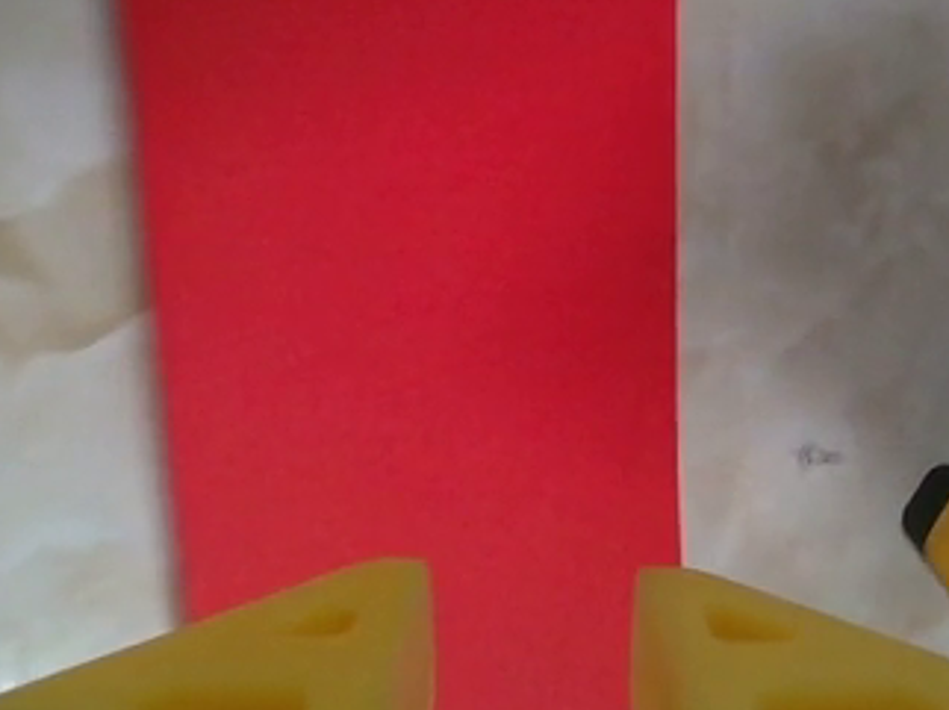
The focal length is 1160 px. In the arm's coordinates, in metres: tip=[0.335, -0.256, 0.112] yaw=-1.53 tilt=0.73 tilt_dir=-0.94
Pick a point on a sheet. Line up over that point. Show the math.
Sheet: pixel (402, 245)
Going straight down, the gripper lands at: (142, 388)
Error right in the image ≈ 0.043 m
Error up in the image ≈ 0.019 m
Image right, in the arm's axes = (cos(yaw), sin(yaw)) = (cos(-1.53), sin(-1.53)) = (0.041, -0.999)
Image up, in the arm's axes = (-sin(yaw), cos(yaw)) = (0.999, 0.041)
Move = error right × image right + error up × image up = 0.043 × (0.041, -0.999) + 0.019 × (0.999, 0.041) = (0.021, -0.042) m
Target = tip + move = (0.335, -0.256) + (0.021, -0.042) = (0.356, -0.298) m
Distance to move = √(0.021² + (-0.042)²) = 0.047 m
Lined up before the move (within 0.02 m)? 0.047 ≥ 0.02, so no
